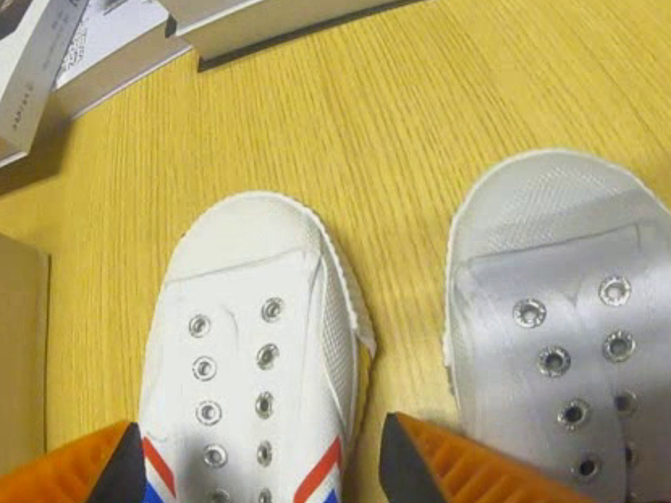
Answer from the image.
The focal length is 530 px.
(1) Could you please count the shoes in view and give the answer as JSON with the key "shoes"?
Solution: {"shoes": 2}
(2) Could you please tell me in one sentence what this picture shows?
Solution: The picture shows a pair of white canvas shoes without laces on a wood-grain surface, with orange and black gripper fingers at the bottom edge.
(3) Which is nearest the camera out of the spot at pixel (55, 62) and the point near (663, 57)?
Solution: point near (663, 57)
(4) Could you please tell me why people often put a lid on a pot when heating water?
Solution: A lid keeps heat and steam in, so the water comes to the boil faster.
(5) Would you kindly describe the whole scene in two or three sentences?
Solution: Two white canvas shoes with metal eyelets and no laces sit side by side on a yellowish wood-grain surface. What look like books or boxes are partly visible at the top left, and a brown object is at the left edge. Two orange and black gripper fingers reach in from the bottom of the view.
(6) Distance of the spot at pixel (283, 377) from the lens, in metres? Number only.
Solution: 0.162
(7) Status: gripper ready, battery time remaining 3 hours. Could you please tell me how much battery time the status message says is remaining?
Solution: The status message says 3 hours of battery time remain.
